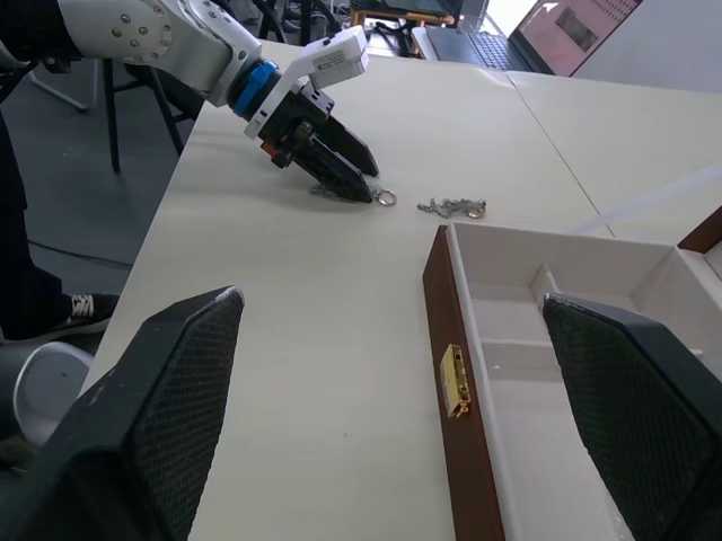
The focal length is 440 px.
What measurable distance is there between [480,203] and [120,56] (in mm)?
309

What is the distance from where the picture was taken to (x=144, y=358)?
0.218ft

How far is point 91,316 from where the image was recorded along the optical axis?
1.085m

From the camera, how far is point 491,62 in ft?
3.596

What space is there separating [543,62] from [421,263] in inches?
36.92

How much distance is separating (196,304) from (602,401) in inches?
3.06

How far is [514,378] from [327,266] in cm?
14.9

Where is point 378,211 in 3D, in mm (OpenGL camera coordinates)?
(16, 50, -382)

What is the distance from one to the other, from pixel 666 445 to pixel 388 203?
337 mm

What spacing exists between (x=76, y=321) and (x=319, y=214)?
978 mm

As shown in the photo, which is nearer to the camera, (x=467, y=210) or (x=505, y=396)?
(x=505, y=396)

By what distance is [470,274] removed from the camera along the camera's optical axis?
316mm

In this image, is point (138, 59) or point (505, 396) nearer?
point (505, 396)

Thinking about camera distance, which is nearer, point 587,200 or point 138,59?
point 138,59

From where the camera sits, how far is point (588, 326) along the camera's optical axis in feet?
0.278

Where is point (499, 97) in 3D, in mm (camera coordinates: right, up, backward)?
(188, 232, -590)

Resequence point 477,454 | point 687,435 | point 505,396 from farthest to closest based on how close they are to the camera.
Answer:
point 505,396 → point 477,454 → point 687,435

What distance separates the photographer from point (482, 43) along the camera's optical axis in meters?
1.187

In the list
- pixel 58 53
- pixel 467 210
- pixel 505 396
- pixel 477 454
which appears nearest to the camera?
pixel 477 454

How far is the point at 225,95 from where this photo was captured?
0.349 meters

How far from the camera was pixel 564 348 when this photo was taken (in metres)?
0.095

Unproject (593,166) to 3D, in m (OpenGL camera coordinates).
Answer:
(0.265, 0.117, -0.493)

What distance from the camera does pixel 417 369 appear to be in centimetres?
27.6
